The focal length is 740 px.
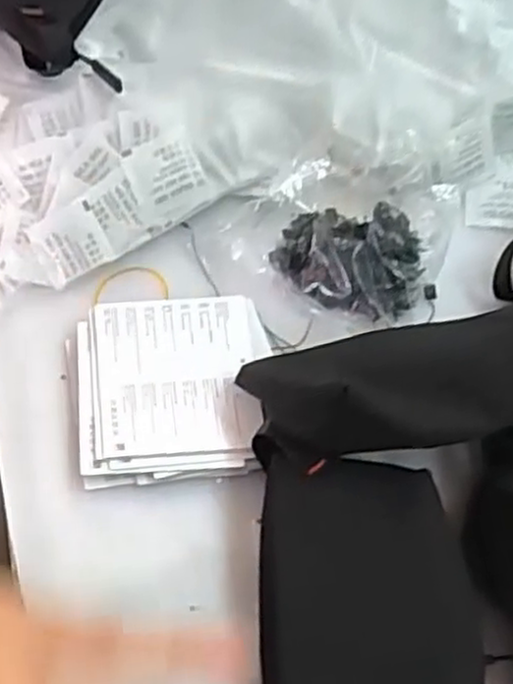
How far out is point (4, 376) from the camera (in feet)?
1.429

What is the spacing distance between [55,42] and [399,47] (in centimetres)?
22.2

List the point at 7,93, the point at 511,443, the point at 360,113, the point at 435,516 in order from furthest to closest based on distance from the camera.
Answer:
the point at 360,113 → the point at 7,93 → the point at 511,443 → the point at 435,516

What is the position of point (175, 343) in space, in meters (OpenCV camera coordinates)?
(-0.049, 0.003, 0.449)

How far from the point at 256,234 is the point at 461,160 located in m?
0.153

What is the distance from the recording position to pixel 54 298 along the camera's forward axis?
0.466 meters

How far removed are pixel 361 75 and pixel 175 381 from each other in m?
0.236

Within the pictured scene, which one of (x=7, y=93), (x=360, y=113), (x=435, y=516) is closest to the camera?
(x=435, y=516)

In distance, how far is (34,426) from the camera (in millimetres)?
420

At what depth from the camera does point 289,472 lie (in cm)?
39.5

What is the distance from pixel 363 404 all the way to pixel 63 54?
26.9cm

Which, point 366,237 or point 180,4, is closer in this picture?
point 366,237

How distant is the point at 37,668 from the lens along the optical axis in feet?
0.542

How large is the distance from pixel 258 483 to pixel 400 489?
78mm

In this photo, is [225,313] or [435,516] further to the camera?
[225,313]

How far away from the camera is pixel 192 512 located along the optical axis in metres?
0.400

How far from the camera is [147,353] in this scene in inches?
17.26

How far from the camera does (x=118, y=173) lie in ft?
1.533

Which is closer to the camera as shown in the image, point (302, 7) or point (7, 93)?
point (7, 93)

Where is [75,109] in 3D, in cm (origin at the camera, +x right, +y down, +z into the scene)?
(-11.0, -13.3, 46.8)

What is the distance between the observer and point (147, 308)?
45.5cm

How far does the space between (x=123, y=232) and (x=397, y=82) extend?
20.5cm

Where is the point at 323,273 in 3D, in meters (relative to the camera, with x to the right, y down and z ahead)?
(0.040, -0.038, 0.486)
